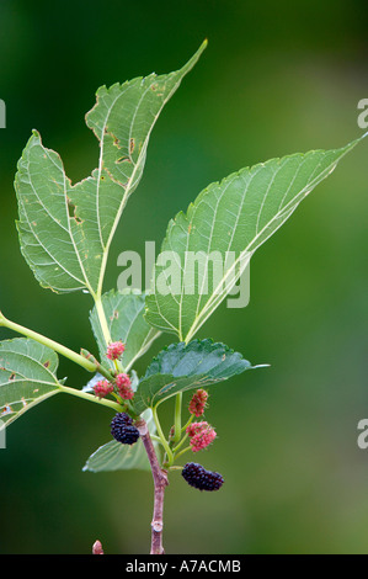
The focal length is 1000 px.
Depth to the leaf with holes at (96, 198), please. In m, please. 0.468 m
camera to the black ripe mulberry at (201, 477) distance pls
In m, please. 0.456 m
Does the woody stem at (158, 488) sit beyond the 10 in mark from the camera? yes
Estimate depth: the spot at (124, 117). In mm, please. 452 mm
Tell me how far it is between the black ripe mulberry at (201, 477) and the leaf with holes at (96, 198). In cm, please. 13.7 cm
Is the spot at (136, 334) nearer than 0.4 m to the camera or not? no
